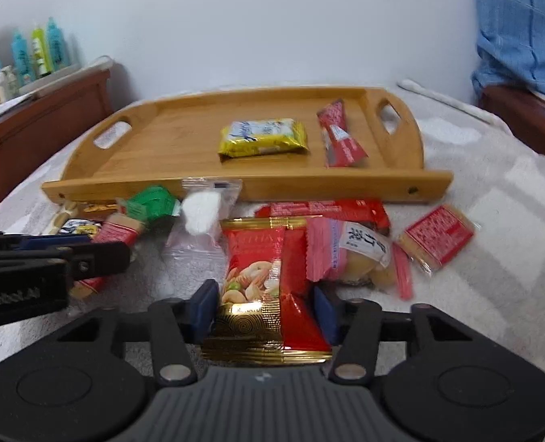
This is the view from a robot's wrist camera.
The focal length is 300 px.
(1) Check whether the distance from the camera to the point at 283,205 is below 50cm.
Solution: Yes
(2) Please report the distance between the lens and the point at 477,289. (in cm)
Solution: Depth: 15.6cm.
(3) Depth reading at the point at 130,27, in cm?
Solution: It's roughly 62.3cm from the lens.
(4) Depth-wise, the point at 51,59 or the point at 314,298: which comes first?
Solution: That's the point at 314,298.
(5) The point at 443,107 is further than the point at 257,286 by how much, in cm?
Solution: Estimated 29.4cm.
